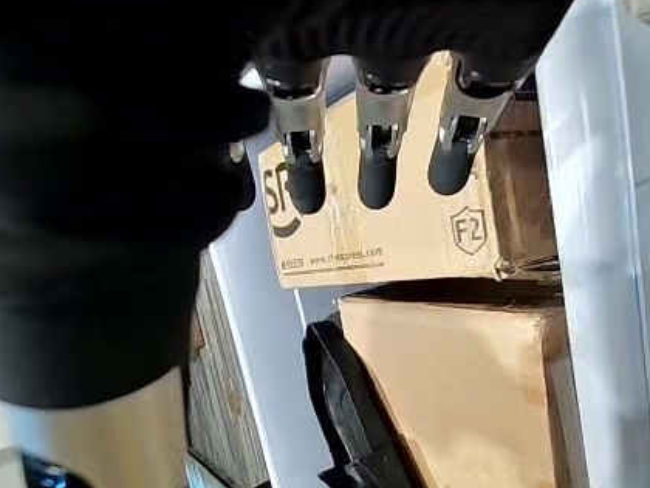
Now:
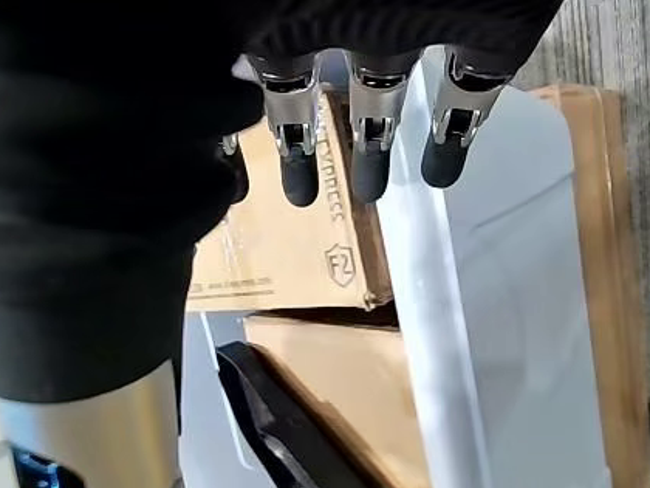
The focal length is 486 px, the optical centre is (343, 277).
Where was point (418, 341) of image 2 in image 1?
[586, 311]
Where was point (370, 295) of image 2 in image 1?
[503, 262]
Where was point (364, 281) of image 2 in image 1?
[496, 247]
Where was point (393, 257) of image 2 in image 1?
[563, 214]
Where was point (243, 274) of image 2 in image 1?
[350, 247]
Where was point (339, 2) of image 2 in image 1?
on the gripper
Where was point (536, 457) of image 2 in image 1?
out of view
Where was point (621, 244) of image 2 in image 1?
out of view
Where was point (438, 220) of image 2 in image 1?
[622, 170]
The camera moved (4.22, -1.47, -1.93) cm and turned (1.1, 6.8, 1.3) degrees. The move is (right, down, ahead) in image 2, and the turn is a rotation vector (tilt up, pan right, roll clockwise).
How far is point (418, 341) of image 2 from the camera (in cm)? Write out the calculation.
In image 1: (586, 311)
Lens distortion: small
With the camera's turn undone = (586, 311) rotated by (-1.1, -6.8, -1.3) degrees = (519, 314)
Disparity in x = 519 - 418 = 101 px
Pixels from centre = 519 - 343 = 176 px
Depth = (focal length · move right - pixels from centre · move ahead) / disparity = (486 · 4.22 - 176 · (-1.93)) / 101 = (2050.92 - (-339.68)) / 101 = 2390.6 / 101 = 23.7 cm
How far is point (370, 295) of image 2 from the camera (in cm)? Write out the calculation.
In image 1: (503, 262)
Lens distortion: small
With the camera's turn undone = (503, 262) rotated by (-1.1, -6.8, -1.3) degrees = (441, 269)
Disparity in x = 441 - 370 = 71 px
Pixels from centre = 441 - 343 = 98 px
Depth = (focal length · move right - pixels from centre · move ahead) / disparity = (486 · 4.22 - 98 · (-1.93)) / 71 = (2050.92 - (-189.14)) / 71 = 2240.06 / 71 = 31.6 cm
